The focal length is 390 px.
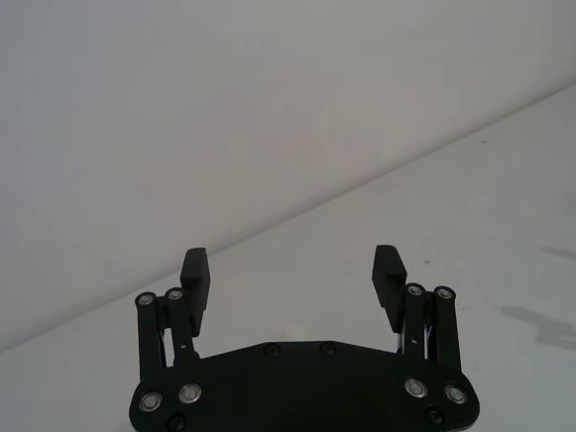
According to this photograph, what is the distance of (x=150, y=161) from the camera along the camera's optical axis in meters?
0.370

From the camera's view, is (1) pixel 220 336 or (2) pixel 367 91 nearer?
(1) pixel 220 336

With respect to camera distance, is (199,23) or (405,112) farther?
(405,112)

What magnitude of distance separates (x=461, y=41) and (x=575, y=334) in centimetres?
38.6

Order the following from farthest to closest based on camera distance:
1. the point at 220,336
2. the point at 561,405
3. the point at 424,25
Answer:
the point at 424,25 → the point at 220,336 → the point at 561,405

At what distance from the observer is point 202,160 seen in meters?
0.400

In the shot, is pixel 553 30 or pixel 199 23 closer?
pixel 199 23

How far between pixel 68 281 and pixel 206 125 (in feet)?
0.661

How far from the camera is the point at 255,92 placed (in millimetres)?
396

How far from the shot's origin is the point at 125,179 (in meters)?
0.362

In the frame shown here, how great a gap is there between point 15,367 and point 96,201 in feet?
0.529

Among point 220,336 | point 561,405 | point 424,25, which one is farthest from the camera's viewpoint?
point 424,25

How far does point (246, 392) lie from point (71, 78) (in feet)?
1.023

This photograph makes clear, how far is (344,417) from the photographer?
90mm

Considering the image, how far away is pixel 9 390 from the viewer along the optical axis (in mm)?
319

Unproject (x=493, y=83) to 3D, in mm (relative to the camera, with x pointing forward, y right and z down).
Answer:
(568, 300, -194)

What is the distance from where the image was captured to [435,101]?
0.524 metres

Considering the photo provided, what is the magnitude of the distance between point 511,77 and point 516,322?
1.465 feet

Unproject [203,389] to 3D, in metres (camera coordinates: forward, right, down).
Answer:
(0.096, -0.021, 0.043)

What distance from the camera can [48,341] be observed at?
36.1 cm

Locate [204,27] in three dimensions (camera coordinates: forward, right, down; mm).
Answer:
(339, -74, -167)

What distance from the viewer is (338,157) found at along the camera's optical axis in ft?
1.587

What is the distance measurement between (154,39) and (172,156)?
0.108m
